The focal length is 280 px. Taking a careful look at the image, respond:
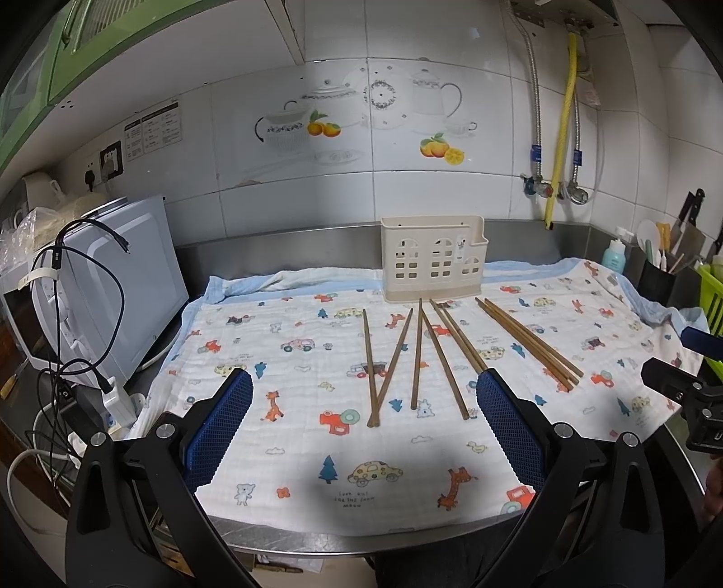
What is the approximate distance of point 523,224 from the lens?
58.7cm

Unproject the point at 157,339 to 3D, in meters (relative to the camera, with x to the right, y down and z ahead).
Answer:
(-0.397, 0.090, 0.422)

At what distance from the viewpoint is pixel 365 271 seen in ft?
1.93

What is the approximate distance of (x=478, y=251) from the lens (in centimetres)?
47.3

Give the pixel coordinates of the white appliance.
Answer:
[113,290]

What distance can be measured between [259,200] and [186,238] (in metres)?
0.21

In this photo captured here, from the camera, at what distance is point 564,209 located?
597 millimetres

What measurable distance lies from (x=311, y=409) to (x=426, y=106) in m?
0.58

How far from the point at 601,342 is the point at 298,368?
50.2 cm

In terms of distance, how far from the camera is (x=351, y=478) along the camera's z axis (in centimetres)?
22.5

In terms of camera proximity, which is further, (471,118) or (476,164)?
(476,164)

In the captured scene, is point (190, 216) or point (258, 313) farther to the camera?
point (190, 216)

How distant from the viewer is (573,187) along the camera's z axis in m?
0.52

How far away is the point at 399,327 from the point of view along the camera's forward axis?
44.1 centimetres

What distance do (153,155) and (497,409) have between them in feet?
2.39

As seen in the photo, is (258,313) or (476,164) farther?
(476,164)

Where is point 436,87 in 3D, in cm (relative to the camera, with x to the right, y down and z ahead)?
(14.9, -42.4, 45.1)

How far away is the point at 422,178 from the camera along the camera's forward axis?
0.55 meters
